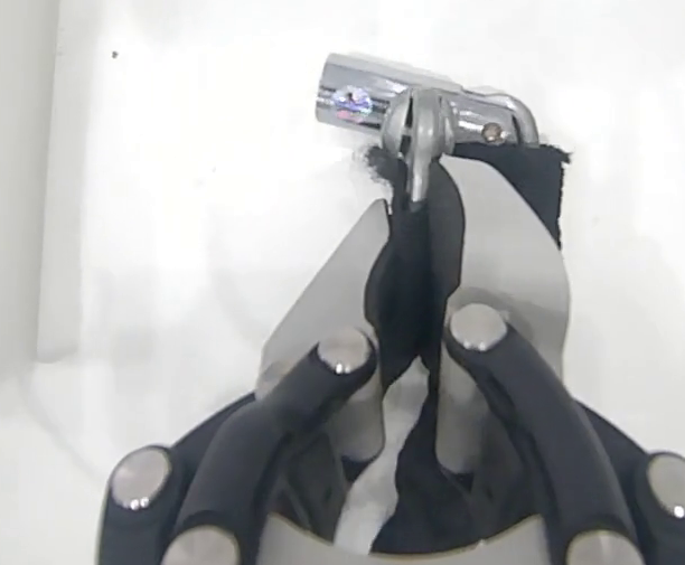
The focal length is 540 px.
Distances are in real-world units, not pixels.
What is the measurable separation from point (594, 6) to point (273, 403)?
0.129 m

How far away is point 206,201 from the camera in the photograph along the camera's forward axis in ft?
0.543

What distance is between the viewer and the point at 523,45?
0.444ft

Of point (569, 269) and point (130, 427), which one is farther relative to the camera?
point (130, 427)

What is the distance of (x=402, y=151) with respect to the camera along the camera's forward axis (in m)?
0.121

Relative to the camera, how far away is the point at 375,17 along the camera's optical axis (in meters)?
0.139

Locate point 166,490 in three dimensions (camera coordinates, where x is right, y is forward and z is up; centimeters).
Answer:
(-2.2, 7.6, -2.7)

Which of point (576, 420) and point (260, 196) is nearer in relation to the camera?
point (576, 420)

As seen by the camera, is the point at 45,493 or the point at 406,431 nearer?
the point at 406,431

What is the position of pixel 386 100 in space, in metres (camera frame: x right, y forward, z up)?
(0.011, 0.135, 0.047)

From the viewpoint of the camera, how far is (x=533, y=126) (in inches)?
5.37

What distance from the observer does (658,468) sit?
0.068 m

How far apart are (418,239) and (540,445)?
5.4 cm

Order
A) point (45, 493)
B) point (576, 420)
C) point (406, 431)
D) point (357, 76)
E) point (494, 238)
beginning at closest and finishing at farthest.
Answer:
point (576, 420) < point (494, 238) < point (357, 76) < point (406, 431) < point (45, 493)

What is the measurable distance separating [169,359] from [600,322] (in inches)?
5.46

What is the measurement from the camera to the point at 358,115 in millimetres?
139

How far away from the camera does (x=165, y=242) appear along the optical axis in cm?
17.2

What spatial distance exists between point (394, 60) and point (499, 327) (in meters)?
0.091

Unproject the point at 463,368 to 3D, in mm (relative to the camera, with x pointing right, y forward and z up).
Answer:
(18, 81, -13)

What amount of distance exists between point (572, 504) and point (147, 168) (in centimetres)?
14.5

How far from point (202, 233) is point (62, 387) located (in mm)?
77

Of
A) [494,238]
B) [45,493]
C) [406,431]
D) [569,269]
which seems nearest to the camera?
[494,238]

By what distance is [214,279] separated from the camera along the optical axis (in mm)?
174
